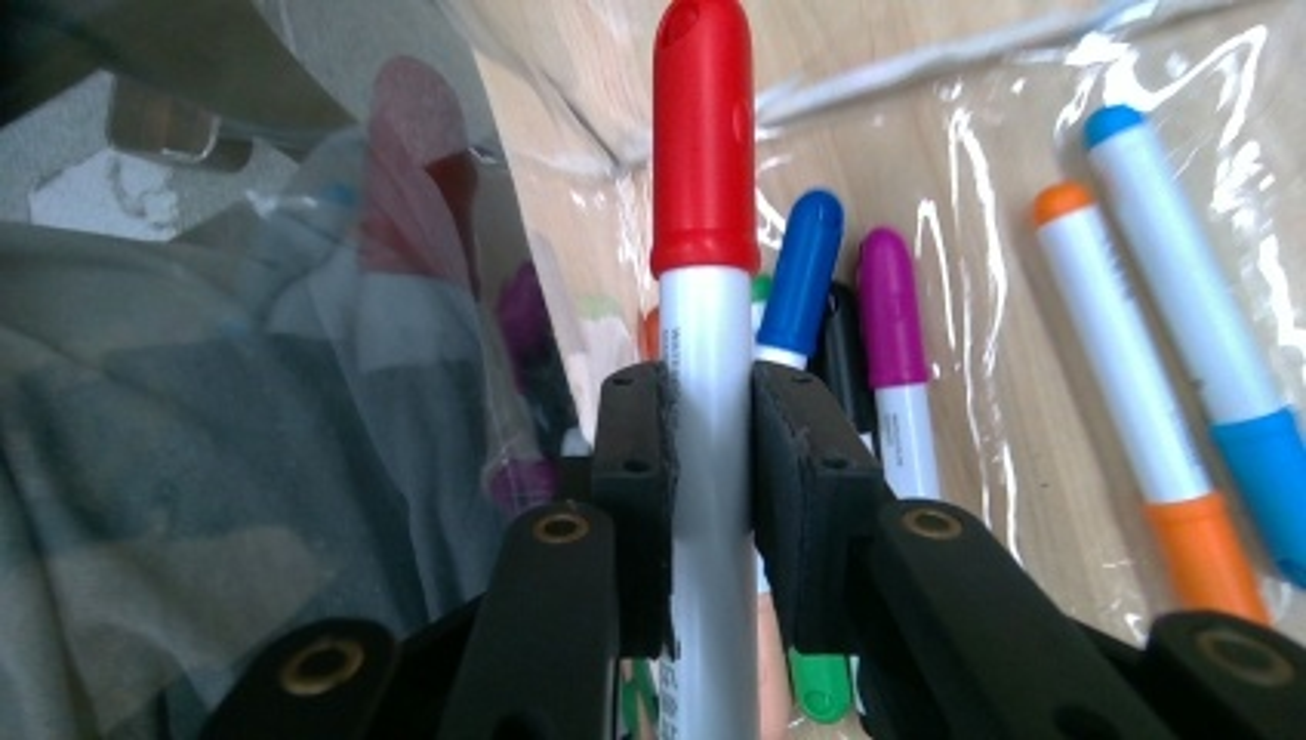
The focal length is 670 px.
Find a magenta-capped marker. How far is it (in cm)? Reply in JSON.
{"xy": [891, 303], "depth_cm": 19.2}
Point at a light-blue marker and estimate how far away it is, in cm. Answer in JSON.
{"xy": [1187, 291], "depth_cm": 17.2}
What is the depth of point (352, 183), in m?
0.32
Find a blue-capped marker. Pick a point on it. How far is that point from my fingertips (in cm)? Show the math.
Where the fingertips would meet: pixel (704, 409), depth ≈ 11.2 cm
Blue-capped marker: pixel (802, 257), depth ≈ 19.3 cm
Ahead = object depth − fingertip depth = 19.3 − 11.2 = 8.1 cm
Right of the fingertips ≈ 3.5 cm
Down from the fingertips ≈ -3.9 cm
Distance = √(ahead² + right² + down²) = √(8.1² + 3.5² + (-3.9)²) = 9.6 cm
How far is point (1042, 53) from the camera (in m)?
0.20
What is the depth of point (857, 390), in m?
0.19
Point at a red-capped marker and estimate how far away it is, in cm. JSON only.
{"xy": [703, 140], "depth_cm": 11.0}
